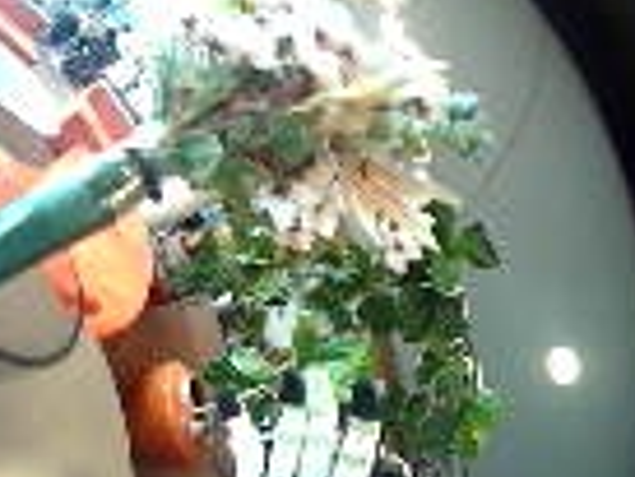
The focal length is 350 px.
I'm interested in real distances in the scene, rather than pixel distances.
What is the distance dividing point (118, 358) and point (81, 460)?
1929 mm

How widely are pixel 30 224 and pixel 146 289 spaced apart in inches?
86.67

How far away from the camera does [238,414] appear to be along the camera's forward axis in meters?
0.271

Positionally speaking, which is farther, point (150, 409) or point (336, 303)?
point (336, 303)

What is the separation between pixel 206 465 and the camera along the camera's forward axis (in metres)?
2.989

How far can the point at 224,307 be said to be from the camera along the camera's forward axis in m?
5.334

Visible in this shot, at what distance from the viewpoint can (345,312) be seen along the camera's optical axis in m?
2.322

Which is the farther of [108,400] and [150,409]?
[150,409]

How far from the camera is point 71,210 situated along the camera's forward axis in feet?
0.478

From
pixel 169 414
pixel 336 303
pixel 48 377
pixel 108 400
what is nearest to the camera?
pixel 48 377

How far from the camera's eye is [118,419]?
1.783 ft

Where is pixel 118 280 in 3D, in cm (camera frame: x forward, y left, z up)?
(171.2, 101.6, -18.6)

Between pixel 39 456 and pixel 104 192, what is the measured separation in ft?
1.342

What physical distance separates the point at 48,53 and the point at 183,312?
4.365 metres

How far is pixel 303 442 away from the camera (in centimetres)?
24.6

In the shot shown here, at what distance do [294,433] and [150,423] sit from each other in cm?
178.3

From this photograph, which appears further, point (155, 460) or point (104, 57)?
point (104, 57)

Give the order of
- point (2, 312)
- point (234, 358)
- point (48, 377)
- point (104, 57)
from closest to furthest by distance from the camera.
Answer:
point (2, 312), point (48, 377), point (234, 358), point (104, 57)

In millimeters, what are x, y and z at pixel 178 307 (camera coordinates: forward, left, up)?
(4051, 1577, -794)

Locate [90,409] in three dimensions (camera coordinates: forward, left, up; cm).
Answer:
(46.5, 35.4, -28.7)

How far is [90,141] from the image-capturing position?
113.03 inches

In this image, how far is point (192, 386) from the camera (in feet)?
6.910

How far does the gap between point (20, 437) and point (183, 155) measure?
0.406m
